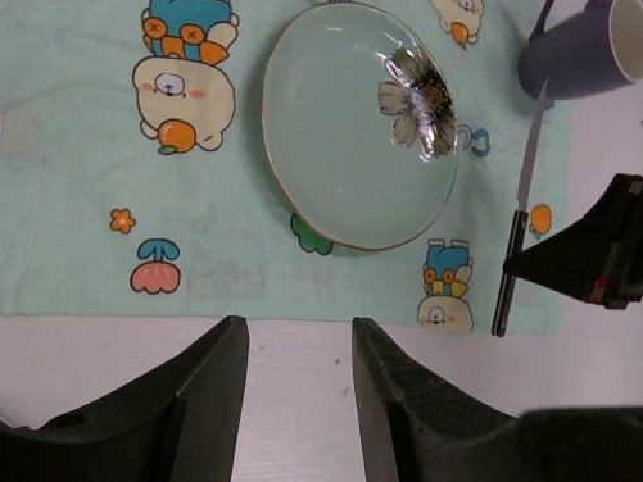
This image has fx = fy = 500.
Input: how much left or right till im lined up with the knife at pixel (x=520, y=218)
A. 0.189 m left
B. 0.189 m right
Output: B
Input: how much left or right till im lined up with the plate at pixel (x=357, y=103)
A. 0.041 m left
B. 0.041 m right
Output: B
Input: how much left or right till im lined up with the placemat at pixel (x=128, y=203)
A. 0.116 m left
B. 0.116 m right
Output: A
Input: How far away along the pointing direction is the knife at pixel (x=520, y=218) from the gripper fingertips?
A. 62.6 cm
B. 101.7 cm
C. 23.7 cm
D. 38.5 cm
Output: C
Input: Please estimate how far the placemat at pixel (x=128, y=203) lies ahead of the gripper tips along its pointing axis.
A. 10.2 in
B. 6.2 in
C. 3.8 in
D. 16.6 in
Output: B
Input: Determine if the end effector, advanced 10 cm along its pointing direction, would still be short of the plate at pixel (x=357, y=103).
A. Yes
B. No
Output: A
